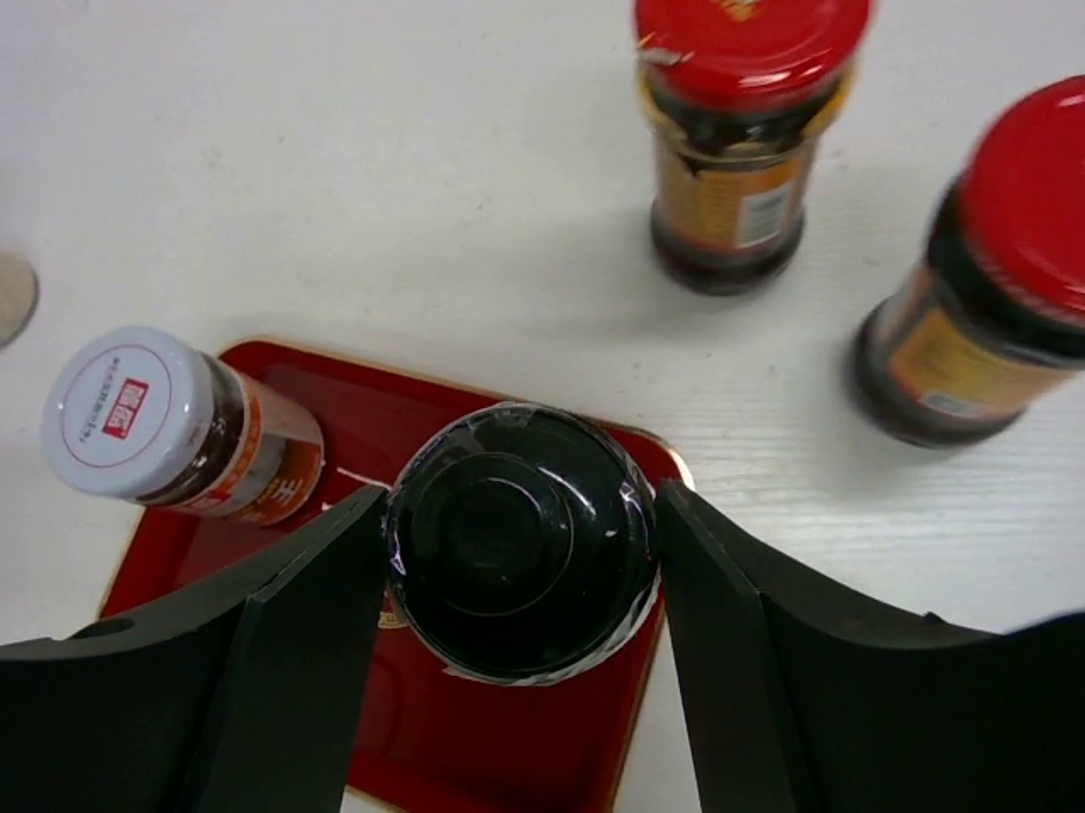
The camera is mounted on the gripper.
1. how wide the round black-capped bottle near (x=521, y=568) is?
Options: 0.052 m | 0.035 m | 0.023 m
0.052 m
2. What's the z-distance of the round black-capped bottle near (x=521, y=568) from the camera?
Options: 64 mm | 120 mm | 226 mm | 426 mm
120 mm
